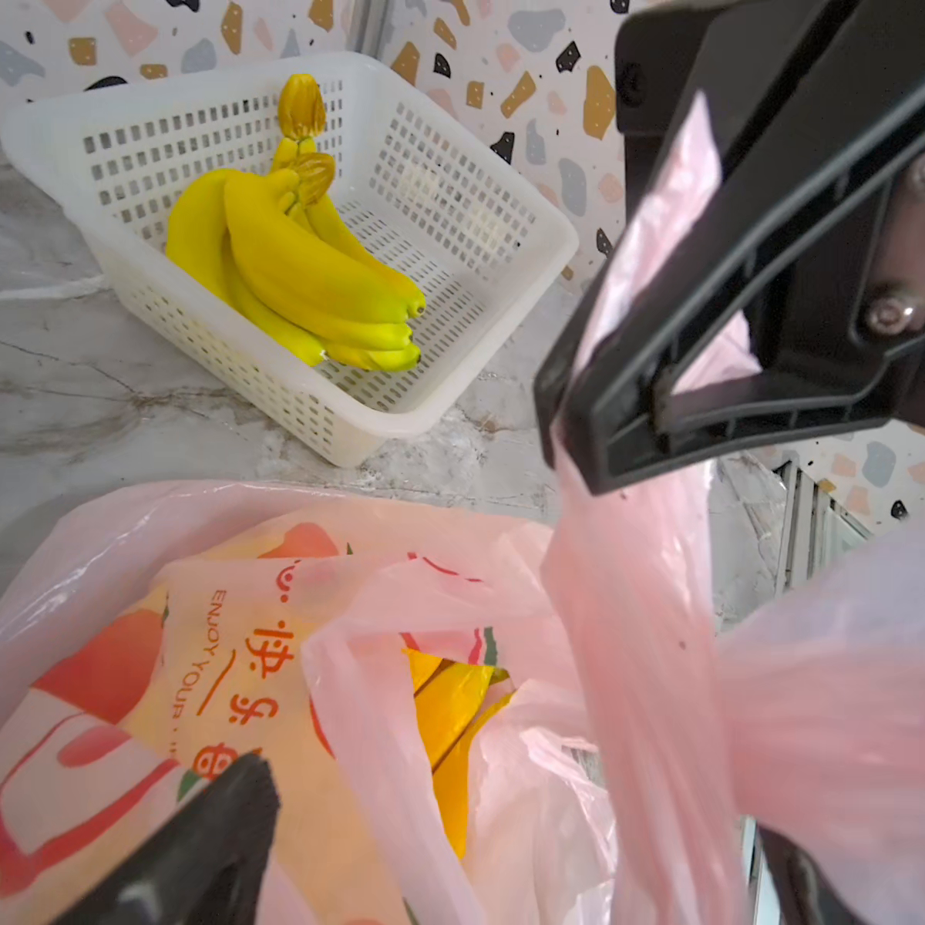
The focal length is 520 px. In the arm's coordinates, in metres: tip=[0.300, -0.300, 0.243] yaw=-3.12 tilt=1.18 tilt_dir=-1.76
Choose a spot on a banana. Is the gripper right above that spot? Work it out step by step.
Banana: at (290, 264)
Spot straight below the gripper: (310, 862)
Offset right in the picture ≈ -0.093 m
Offset up in the picture ≈ 0.280 m
Picture right, in the arm's axes = (cos(yaw), sin(yaw)) = (cos(-3.12), sin(-3.12)) = (-1.000, -0.022)
Picture up, in the arm's axes = (-sin(yaw), cos(yaw)) = (0.022, -1.000)
Move = offset right × picture right + offset up × picture up = -0.093 × (-1.000, -0.022) + 0.280 × (0.022, -1.000) = (0.099, -0.278) m
New position = tip + move = (0.300, -0.300) + (0.099, -0.278) = (0.399, -0.578) m
Length of the move = √(0.099² + (-0.278)²) = 0.295 m
Lined up (within 0.02 m)? 0.295 ≥ 0.02, so no
